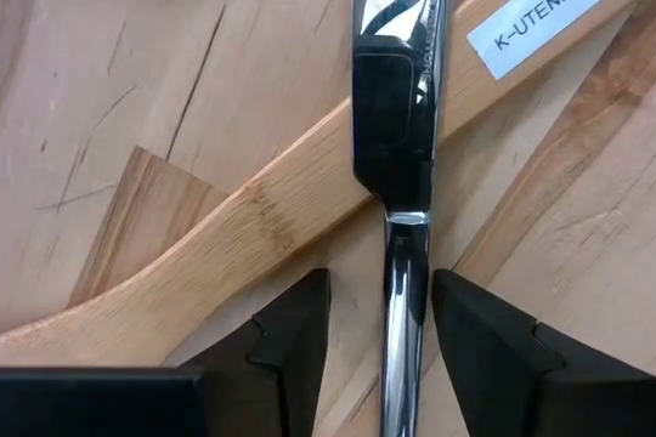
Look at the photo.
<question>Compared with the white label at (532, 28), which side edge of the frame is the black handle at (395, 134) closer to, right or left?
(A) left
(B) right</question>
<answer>A</answer>
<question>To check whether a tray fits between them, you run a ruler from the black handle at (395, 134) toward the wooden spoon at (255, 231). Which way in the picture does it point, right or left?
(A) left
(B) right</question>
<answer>A</answer>
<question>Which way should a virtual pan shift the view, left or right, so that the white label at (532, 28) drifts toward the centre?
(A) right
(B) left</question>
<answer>A</answer>
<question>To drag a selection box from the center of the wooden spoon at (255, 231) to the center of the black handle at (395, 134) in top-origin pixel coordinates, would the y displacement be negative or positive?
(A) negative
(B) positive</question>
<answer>A</answer>
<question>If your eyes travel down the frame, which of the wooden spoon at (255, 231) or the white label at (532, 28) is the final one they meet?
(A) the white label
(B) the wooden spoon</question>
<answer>B</answer>
